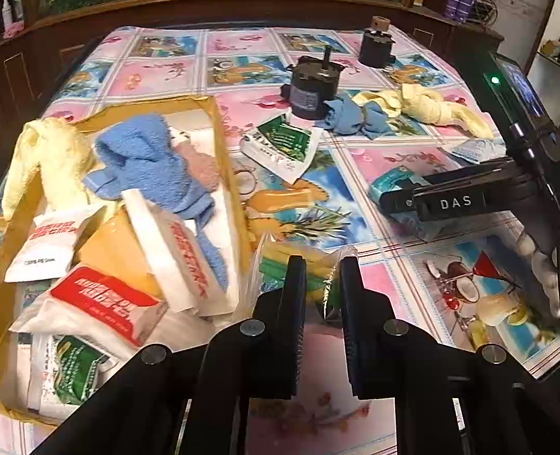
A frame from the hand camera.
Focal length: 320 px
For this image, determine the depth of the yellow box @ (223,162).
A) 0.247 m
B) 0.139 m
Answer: A) 0.247 m
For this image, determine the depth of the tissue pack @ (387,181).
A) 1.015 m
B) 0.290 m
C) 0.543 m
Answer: B) 0.290 m
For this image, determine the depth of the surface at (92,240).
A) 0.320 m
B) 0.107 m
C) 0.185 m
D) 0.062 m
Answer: C) 0.185 m
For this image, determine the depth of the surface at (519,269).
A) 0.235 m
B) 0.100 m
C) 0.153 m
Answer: A) 0.235 m
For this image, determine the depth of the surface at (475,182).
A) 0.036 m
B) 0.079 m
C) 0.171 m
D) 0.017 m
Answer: C) 0.171 m
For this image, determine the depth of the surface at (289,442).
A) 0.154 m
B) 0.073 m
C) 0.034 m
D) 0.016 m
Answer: A) 0.154 m
